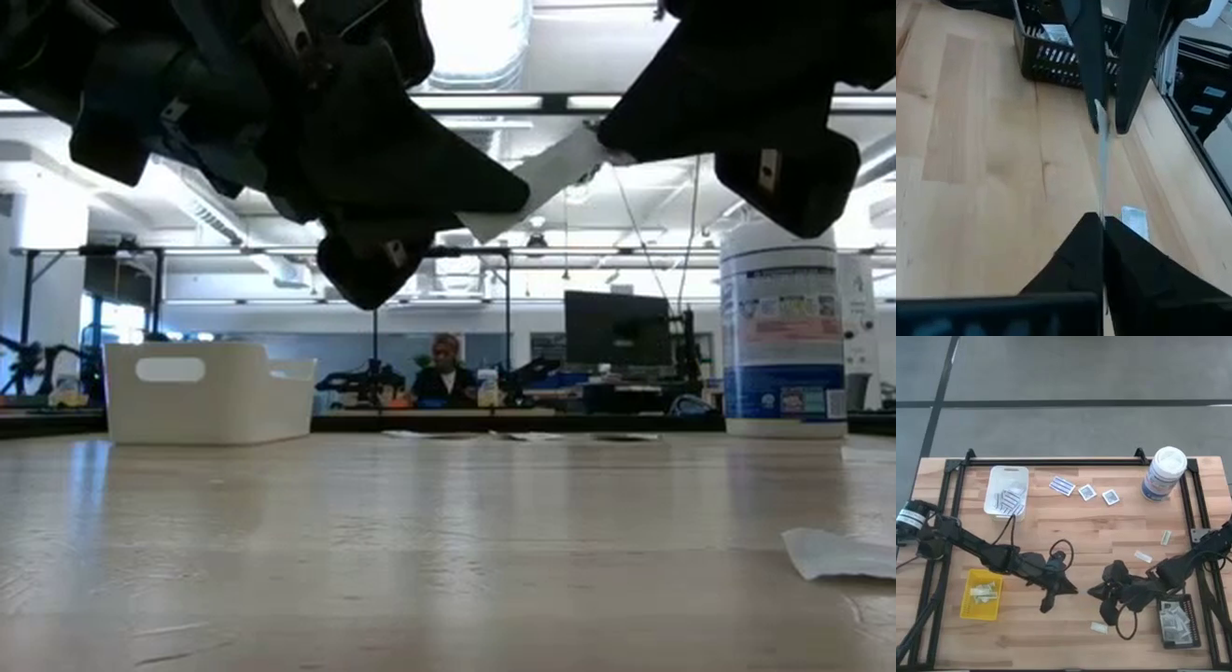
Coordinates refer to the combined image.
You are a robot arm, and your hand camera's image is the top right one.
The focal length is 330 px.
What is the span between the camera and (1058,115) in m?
0.331

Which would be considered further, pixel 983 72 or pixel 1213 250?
pixel 983 72

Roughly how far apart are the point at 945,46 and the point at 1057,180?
0.198 meters

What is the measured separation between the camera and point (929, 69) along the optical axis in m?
0.314

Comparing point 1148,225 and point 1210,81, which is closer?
point 1148,225

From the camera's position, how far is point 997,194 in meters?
0.238

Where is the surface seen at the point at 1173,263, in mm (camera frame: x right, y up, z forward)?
(24, -21, 71)

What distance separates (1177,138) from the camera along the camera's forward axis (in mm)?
377

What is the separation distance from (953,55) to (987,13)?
12.8 centimetres

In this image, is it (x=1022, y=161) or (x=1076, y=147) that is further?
(x=1076, y=147)

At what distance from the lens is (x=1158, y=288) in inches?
2.42

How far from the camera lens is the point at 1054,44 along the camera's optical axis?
0.325 meters

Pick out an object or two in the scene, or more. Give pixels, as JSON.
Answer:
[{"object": "small pale narrow strip", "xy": [1100, 168]}]

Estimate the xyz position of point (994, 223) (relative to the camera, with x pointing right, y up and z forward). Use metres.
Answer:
(-0.046, -0.037, 0.221)

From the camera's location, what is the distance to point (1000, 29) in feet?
1.370

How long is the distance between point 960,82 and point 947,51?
2.19 inches

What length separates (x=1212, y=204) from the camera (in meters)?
0.312

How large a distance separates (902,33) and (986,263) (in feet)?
0.870
